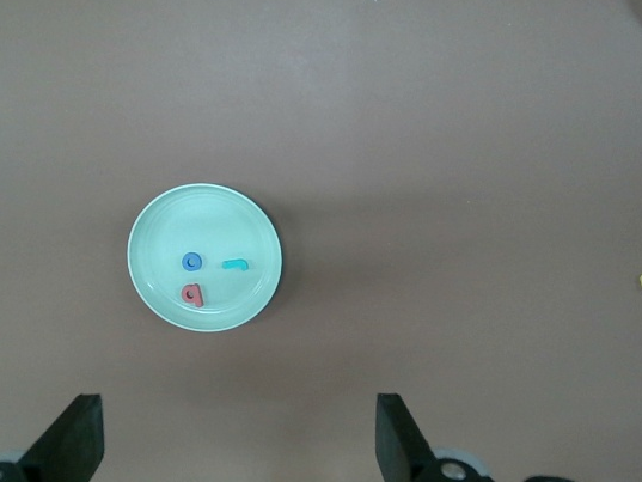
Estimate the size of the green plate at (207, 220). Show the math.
Actual span: about 19.8 cm
Edges: (128, 257), (281, 257)
Apparent span = 281 - 128 = 153 px
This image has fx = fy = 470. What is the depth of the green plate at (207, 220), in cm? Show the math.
Distance from the camera = focal length * actual span / apparent span = 470 * 19.8 / 153 = 60.8 cm
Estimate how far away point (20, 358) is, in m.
0.66
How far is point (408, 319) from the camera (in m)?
0.63
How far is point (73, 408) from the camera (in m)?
0.14
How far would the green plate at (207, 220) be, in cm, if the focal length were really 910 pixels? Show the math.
Distance from the camera = focal length * actual span / apparent span = 910 * 19.8 / 153 = 117.8 cm
